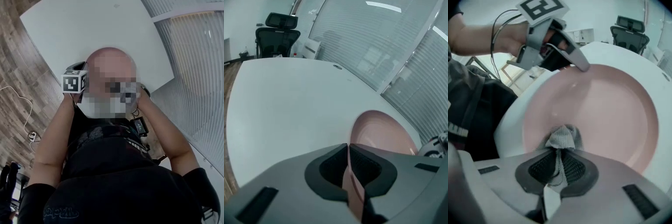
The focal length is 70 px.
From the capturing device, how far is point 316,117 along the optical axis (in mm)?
155

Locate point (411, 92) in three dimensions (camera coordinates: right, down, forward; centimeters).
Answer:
(42.1, -10.3, 28.5)

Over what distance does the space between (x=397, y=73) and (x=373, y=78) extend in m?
0.15

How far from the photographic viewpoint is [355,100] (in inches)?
10.01

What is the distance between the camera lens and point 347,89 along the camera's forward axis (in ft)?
0.94

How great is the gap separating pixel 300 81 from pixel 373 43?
49.4 centimetres

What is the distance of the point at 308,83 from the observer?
0.22 meters

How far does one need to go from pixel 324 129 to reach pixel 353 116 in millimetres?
87

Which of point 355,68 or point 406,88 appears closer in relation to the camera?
point 406,88

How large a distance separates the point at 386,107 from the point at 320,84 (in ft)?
1.09

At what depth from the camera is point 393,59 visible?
0.29m

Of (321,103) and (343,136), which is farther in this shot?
(321,103)

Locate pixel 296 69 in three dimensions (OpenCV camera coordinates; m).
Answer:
(-0.153, -0.157, 0.247)

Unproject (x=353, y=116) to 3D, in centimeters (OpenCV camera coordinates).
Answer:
(4.8, 1.3, 19.6)

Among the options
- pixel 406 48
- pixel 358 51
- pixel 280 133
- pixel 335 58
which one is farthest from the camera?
pixel 335 58

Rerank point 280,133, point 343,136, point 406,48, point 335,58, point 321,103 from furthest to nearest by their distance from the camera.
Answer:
point 335,58
point 406,48
point 321,103
point 343,136
point 280,133

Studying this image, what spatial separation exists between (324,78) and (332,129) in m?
0.22

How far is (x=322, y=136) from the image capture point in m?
0.13

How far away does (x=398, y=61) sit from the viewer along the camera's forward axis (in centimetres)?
27.7

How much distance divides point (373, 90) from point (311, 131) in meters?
0.42

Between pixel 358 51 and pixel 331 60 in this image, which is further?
pixel 331 60

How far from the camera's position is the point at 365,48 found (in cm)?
37.2

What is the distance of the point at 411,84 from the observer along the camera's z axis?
0.886ft
